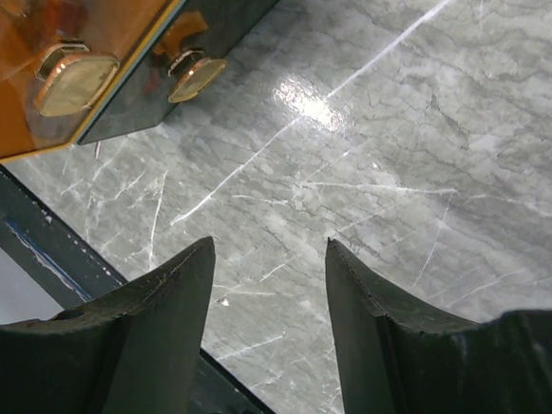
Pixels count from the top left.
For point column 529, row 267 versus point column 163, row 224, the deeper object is point column 163, row 224.
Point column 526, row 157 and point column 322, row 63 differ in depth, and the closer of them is point column 526, row 157.
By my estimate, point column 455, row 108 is 189 millimetres from the camera.
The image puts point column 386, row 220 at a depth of 228 millimetres.
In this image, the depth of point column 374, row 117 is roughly 210 millimetres.
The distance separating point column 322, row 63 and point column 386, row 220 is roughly 101 millimetres.
